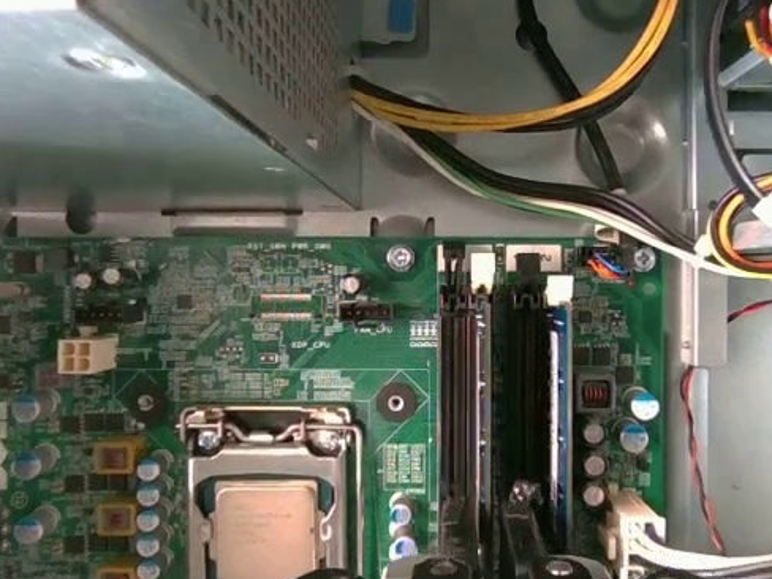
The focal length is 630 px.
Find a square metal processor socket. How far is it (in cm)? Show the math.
Pixel: (264, 544)
Edge pixels: (212, 536), (317, 536)
Size in the image = 317 - 212 = 105 px
Actual size ≈ 3.1 cm
Distance from the camera = focal length * actual size / size in the image = 630 * 3.1 / 105 = 18.6 cm
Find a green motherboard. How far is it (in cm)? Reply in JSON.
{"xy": [116, 516], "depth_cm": 18.1}
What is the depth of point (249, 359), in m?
0.187
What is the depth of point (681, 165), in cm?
19.7
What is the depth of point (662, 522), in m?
0.165
